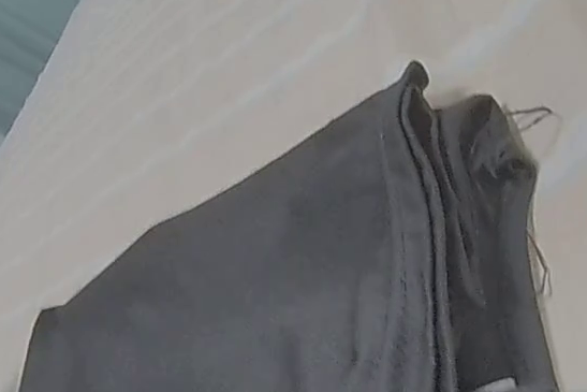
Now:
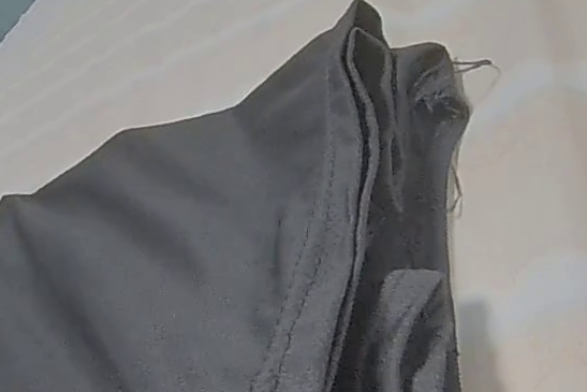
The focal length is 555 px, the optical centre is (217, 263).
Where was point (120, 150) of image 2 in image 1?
[157, 247]
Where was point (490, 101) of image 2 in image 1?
[558, 155]
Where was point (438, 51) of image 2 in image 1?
[487, 103]
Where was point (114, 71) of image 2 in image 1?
[131, 154]
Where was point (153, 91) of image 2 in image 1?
[177, 174]
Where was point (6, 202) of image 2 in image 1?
[46, 315]
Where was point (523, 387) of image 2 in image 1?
out of view
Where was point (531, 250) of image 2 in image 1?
out of view
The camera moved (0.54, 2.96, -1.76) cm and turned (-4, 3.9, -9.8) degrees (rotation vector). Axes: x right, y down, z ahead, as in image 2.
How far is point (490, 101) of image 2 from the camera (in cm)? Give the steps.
In image 1: (558, 155)
Lens distortion: too large to triangulate
Depth by eye: about 17.7 cm
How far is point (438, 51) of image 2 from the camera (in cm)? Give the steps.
In image 1: (487, 103)
Lens distortion: too large to triangulate
Depth by eye: about 19.4 cm
